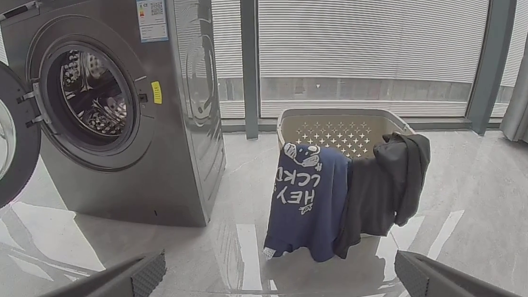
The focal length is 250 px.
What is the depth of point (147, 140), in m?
0.62
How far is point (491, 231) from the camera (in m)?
0.69
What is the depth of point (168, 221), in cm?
76.3
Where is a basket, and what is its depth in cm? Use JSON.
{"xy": [347, 130], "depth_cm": 82.4}
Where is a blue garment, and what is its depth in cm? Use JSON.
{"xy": [312, 176], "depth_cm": 57.0}
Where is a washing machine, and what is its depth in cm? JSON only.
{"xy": [125, 79], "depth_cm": 55.0}
